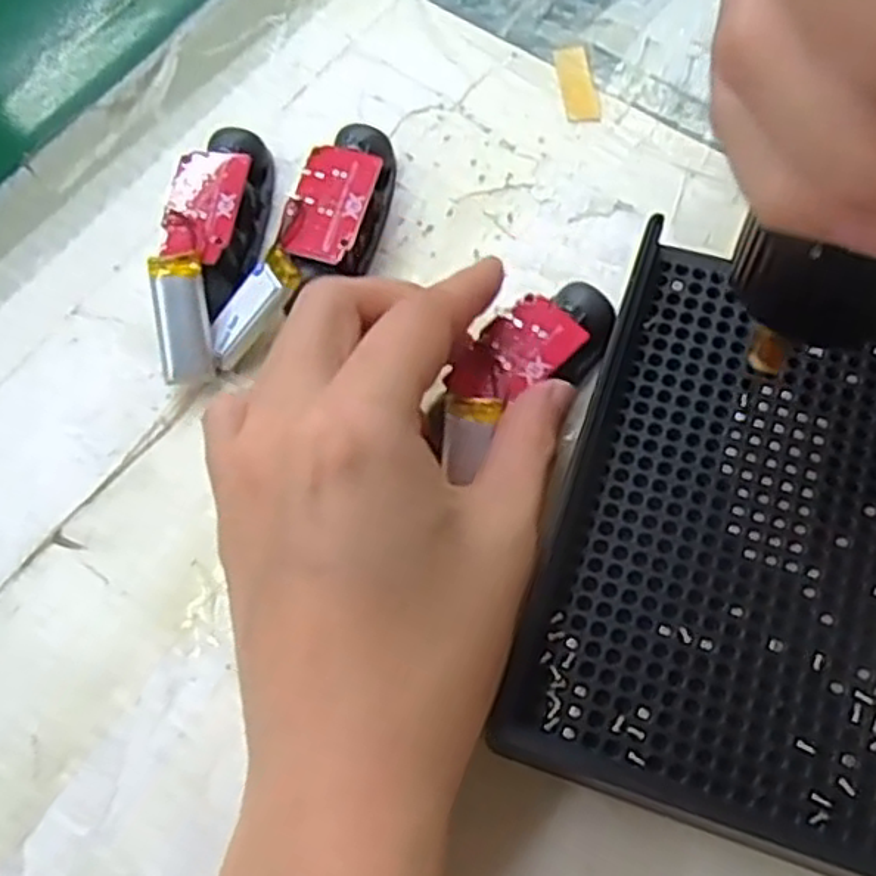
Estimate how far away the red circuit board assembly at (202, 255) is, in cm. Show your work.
Opposite edges: (247, 129), (168, 384)
Actual span ≈ 7.6 cm
Span in pixels = √((247 - 168)² + (384 - 129)²) = 267 px
Focal length ≈ 870 px
Distance from the camera = focal length · actual span / span in pixels = 870 · 7.6 / 267 = 24.8 cm
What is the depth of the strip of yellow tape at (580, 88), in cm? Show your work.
Opposite edges: (569, 46), (585, 122)
Actual span ≈ 2.5 cm
Span in pixels = √((585 - 569)² + (122 - 46)²) = 78 px
Distance from the camera = focal length · actual span / span in pixels = 870 · 2.5 / 78 = 27.9 cm
